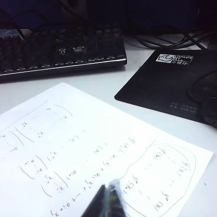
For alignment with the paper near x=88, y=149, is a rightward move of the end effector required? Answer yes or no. No
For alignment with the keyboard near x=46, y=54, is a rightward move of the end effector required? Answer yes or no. No
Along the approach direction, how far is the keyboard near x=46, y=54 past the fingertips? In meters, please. Measured along the approach axis, the fingertips are short of the keyboard near x=46, y=54 by 0.330 meters.
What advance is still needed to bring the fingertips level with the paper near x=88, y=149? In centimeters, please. Along the tool axis, the paper near x=88, y=149 sits beyond the tool tip by 13.4 centimeters.
